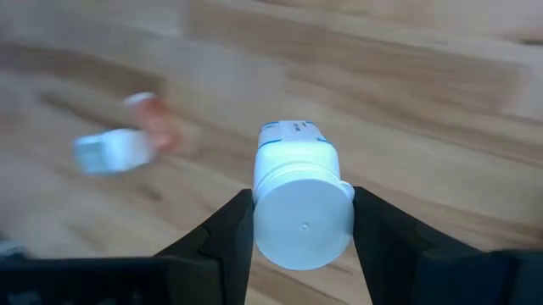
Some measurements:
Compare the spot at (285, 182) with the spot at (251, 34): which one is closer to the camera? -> The closer one is the spot at (285, 182).
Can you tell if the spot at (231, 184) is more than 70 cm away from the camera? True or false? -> False.
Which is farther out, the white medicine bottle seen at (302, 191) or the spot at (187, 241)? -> The white medicine bottle seen at (302, 191) is more distant.
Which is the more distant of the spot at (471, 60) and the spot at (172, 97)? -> Probably the spot at (172, 97).
